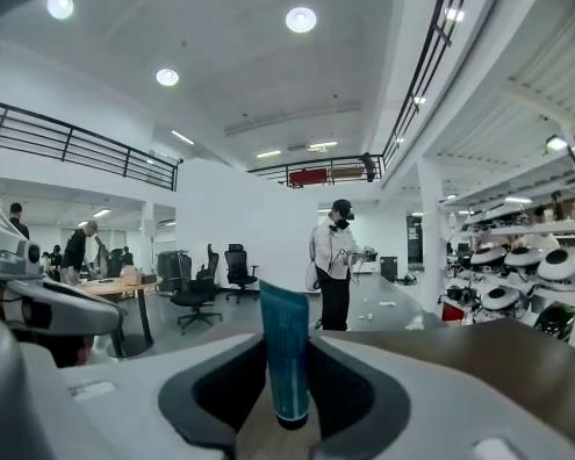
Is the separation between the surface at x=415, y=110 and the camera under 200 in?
yes
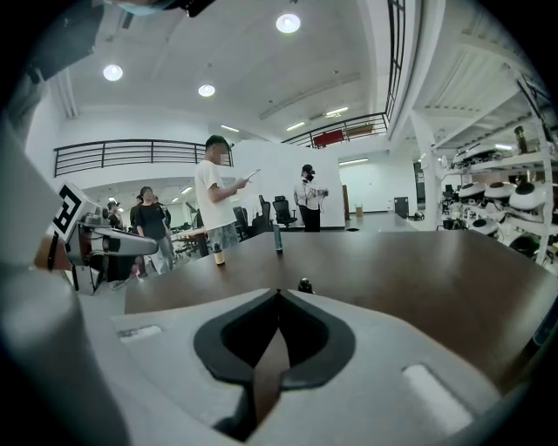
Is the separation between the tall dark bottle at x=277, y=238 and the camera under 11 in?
no
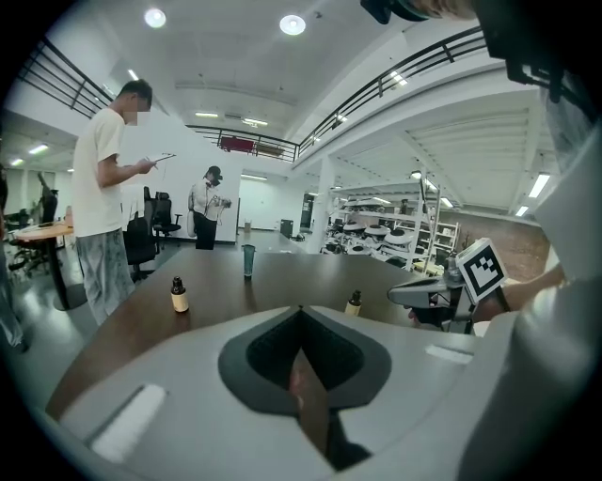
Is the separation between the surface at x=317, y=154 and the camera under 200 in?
yes
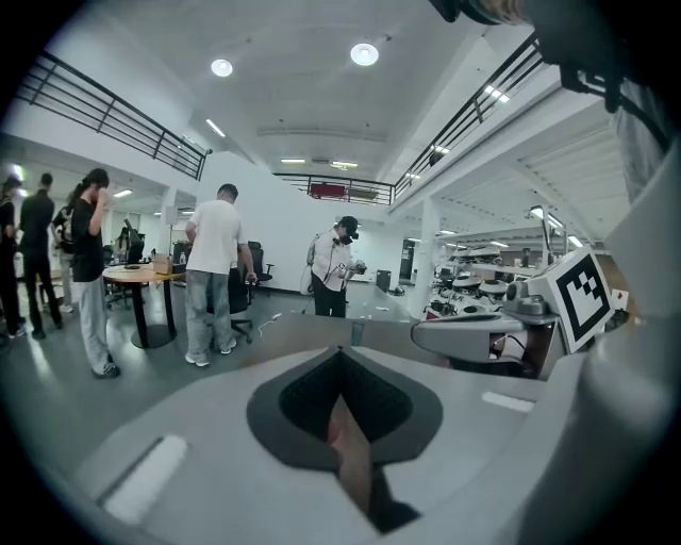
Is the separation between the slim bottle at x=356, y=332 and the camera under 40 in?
yes
